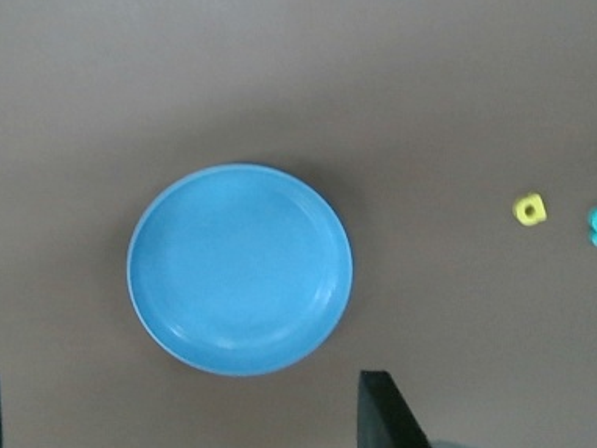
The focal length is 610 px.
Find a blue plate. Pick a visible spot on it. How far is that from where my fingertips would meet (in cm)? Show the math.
Where the fingertips would meet: pixel (181, 385), depth ≈ 16.4 cm
Blue plate: pixel (240, 265), depth ≈ 54.8 cm
Ahead = object depth − fingertip depth = 54.8 − 16.4 = 38.4 cm
Right of the fingertips ≈ 2.9 cm
Down from the fingertips ≈ 3.7 cm
Total distance = √(ahead² + right² + down²) = √(38.4² + 2.9² + 3.7²) = 38.7 cm
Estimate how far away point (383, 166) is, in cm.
53.9
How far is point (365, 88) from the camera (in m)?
0.525
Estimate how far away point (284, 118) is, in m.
0.529
